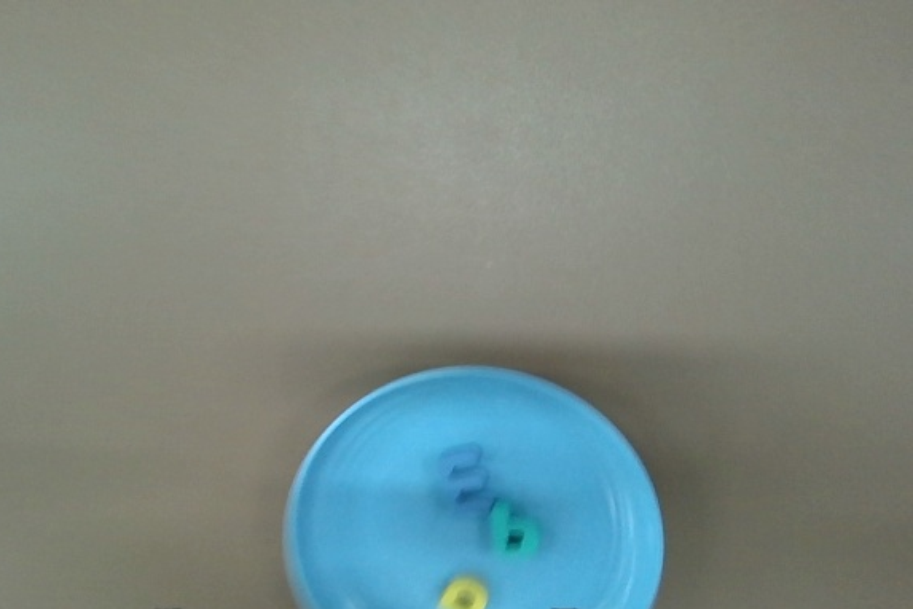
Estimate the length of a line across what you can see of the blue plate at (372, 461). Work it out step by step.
Actual size ≈ 19.9 cm
Edges: (284, 540), (663, 540)
Size in pixels = 663 - 284 = 379 px
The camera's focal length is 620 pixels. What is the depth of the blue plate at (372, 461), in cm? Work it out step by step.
Depth = focal length * actual size / size in pixels = 620 * 19.9 / 379 = 32.6 cm
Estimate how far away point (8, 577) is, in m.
0.391
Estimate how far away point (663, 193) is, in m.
0.295
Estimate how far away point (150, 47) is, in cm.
30.8
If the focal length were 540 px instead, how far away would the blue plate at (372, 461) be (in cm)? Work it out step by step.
Depth = focal length * actual size / size in pixels = 540 * 19.9 / 379 = 28.4 cm
